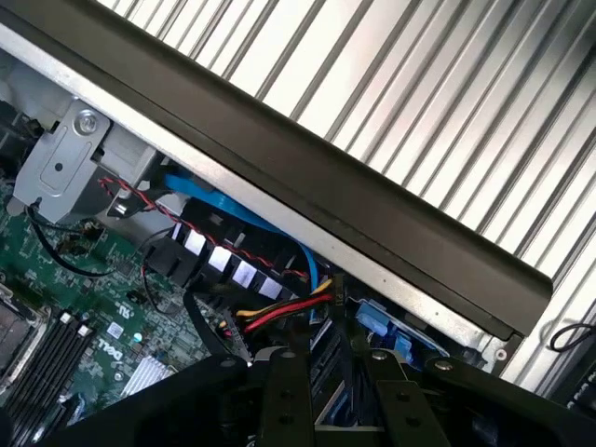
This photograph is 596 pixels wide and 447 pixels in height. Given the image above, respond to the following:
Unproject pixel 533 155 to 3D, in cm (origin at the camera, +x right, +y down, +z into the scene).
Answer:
(21.8, -6.7, 33.6)

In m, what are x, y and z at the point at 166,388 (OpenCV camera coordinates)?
(-0.031, 0.037, 0.084)

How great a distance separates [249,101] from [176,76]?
0.127 ft

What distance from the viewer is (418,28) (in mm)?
344

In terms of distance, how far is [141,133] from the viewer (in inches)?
7.28

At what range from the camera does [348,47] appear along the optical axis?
35.1 cm

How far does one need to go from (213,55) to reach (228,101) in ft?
0.716

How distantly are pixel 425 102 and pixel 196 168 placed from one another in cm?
25.2

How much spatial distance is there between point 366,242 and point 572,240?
0.885ft

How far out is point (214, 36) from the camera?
0.362 metres

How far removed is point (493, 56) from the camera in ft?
1.108

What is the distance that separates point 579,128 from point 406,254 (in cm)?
28.2

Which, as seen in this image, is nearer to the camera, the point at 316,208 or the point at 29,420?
the point at 316,208

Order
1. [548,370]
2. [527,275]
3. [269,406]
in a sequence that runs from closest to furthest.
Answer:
[269,406] → [527,275] → [548,370]

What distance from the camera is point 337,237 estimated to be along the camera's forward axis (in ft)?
0.572

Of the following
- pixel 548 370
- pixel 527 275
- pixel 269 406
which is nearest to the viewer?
pixel 269 406

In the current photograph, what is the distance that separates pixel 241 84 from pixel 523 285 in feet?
0.989

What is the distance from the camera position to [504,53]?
0.337 m

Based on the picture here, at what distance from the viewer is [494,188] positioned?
0.339 m

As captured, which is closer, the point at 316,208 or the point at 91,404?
the point at 316,208

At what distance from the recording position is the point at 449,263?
0.549ft

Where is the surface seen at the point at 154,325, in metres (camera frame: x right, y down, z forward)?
(-0.133, 0.091, 0.339)
